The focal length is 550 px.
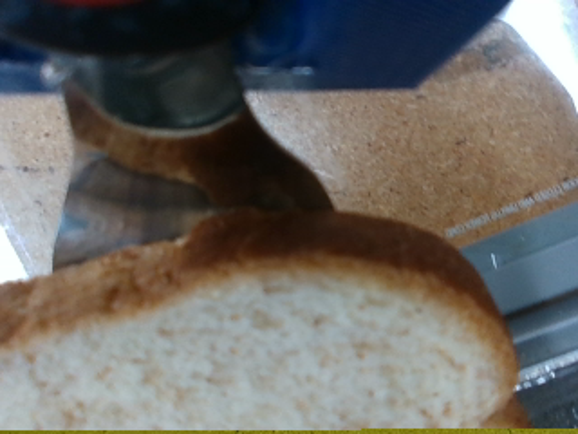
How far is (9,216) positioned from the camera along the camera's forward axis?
0.836ft

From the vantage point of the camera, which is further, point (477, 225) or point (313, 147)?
point (313, 147)

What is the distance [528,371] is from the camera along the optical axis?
0.489ft

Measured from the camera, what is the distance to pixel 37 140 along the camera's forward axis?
9.76 inches

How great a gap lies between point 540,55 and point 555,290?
0.10 meters

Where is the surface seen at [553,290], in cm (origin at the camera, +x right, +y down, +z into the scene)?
(7.2, 2.1, 15.7)

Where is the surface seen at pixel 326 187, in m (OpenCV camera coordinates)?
(0.012, -0.012, 0.233)

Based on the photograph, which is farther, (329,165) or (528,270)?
(329,165)

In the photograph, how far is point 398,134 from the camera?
0.745 ft

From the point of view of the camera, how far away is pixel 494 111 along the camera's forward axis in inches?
8.70

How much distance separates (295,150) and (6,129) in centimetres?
13.1

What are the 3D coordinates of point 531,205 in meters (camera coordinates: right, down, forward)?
(0.068, -0.003, 0.162)

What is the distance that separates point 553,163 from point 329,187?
0.09 meters

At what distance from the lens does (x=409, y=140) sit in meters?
0.23

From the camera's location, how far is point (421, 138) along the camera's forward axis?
0.741 ft

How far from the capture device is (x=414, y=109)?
8.85 inches

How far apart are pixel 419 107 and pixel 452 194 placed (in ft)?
0.12

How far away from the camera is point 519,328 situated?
154mm

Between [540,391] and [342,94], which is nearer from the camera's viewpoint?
[540,391]

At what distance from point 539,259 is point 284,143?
0.11 meters

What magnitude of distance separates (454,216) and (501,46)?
69 millimetres
